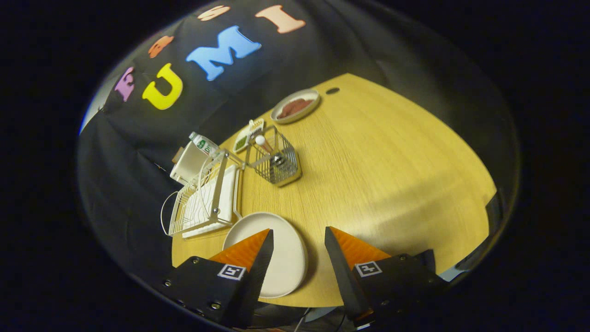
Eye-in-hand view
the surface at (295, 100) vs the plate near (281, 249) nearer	The plate near (281, 249)
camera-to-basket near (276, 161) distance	33.4 cm
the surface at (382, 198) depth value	20.3 cm
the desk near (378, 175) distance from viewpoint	22.8 cm
